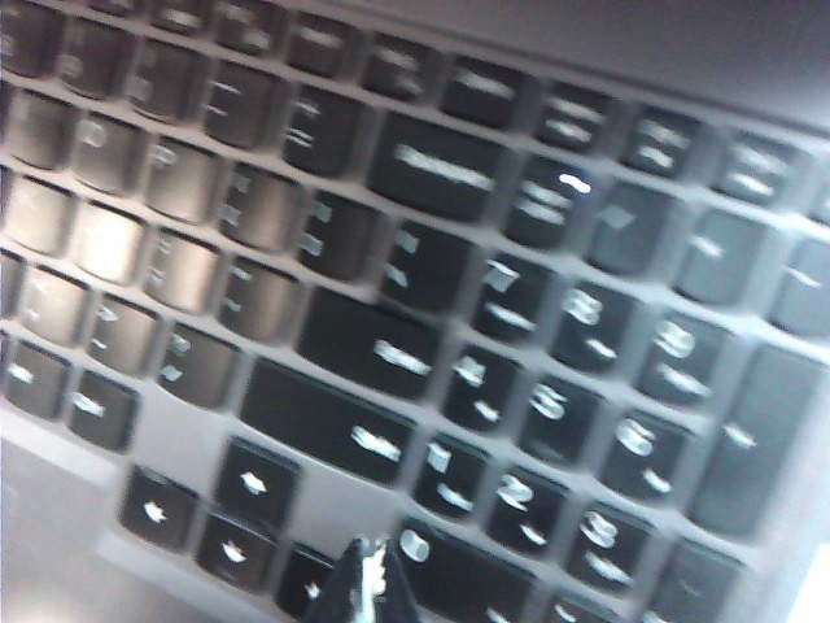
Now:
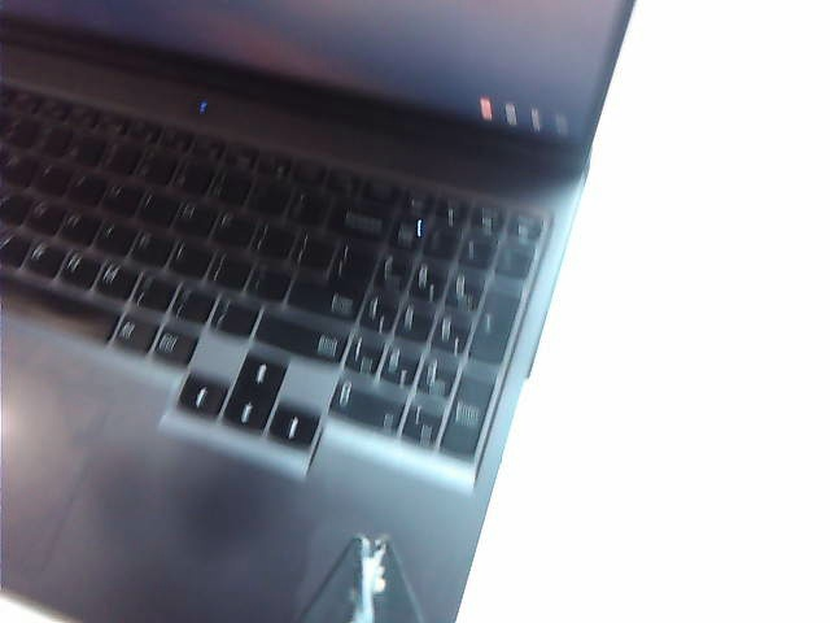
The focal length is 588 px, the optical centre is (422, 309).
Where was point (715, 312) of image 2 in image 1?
out of view
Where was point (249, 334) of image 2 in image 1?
[230, 407]
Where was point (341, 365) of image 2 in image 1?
[402, 487]
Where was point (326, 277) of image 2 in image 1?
[369, 297]
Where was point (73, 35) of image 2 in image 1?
out of view
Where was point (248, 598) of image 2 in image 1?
out of view
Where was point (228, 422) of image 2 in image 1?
[205, 563]
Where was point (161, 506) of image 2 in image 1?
out of view
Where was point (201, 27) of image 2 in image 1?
out of view
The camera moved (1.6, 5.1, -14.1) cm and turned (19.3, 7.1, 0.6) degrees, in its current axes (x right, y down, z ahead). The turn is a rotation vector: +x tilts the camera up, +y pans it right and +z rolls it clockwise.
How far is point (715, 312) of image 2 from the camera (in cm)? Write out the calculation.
Match in image 1: out of view, so can't triangulate
Depth by eye ≈ 24.9 cm
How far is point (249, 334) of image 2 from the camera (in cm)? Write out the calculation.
Match in image 1: (230, 407)
Lens distortion: small
Without the rotation = (230, 407) rotated by (-19.3, -7.1, -0.6) degrees = (116, 647)
Disparity in y = 647 - 334 = 313 px
Pixels from centre = 647 - 309 = 338 px
Depth = (focal length · move down - pixels from centre · move ahead) / disparity = (588 · 5.1 - 338 · (-14.1)) / 313 = (2998.8 - (-4765.8)) / 313 = 7764.6 / 313 = 24.8 cm
